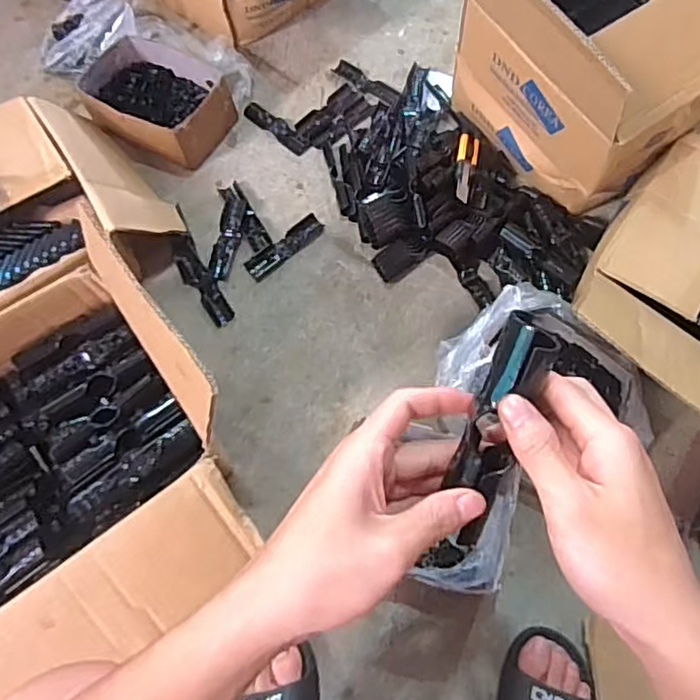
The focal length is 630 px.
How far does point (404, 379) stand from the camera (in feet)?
2.89

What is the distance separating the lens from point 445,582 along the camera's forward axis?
73.3 centimetres

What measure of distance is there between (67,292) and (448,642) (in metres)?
0.62

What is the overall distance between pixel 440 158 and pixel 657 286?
39.4 centimetres

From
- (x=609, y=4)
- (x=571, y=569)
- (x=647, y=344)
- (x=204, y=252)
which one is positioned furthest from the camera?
(x=204, y=252)

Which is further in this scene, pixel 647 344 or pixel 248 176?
pixel 248 176

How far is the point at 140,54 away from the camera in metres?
1.02

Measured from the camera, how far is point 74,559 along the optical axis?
0.70 meters

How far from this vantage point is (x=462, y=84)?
3.071ft

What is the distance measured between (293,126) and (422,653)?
77.3cm

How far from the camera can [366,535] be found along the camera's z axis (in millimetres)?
337

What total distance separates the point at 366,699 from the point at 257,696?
0.403 ft

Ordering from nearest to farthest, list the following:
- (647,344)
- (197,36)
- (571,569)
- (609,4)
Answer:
(571,569)
(647,344)
(609,4)
(197,36)

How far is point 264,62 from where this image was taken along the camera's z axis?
1.08 meters

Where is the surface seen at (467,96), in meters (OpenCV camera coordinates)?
(0.189, -0.407, 0.934)

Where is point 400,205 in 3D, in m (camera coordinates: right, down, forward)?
(0.080, -0.220, 0.911)

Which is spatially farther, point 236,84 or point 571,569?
point 236,84

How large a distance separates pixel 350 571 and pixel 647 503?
5.79 inches

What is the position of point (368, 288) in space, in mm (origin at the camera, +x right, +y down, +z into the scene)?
(34, -97, 926)

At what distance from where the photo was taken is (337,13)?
1.11 m

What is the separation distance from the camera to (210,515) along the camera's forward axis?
72.0 centimetres

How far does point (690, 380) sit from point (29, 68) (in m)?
1.14

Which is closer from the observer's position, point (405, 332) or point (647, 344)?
point (647, 344)
